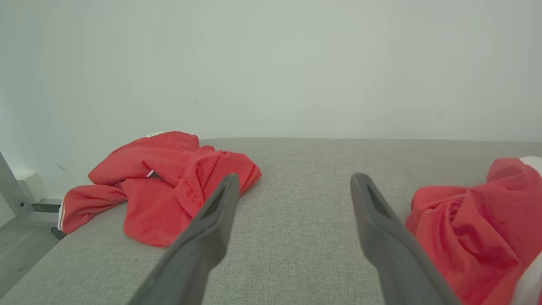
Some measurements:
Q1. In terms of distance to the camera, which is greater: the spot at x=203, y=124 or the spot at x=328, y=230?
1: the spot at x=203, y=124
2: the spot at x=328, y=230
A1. 1

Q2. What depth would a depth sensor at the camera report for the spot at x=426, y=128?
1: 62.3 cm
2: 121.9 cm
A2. 1

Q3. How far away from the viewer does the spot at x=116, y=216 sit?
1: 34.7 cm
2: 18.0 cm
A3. 1

